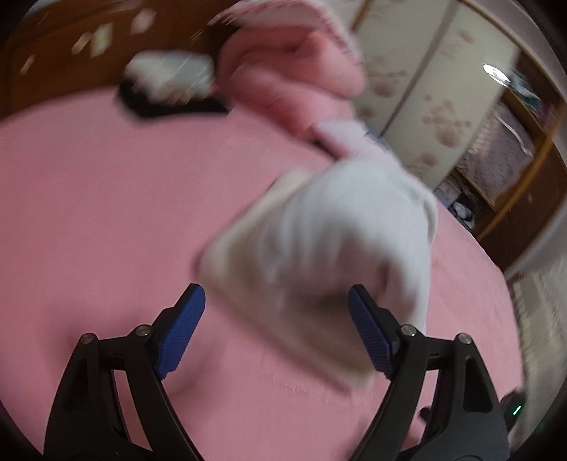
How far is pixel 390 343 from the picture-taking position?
71 millimetres

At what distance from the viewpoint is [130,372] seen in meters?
0.048
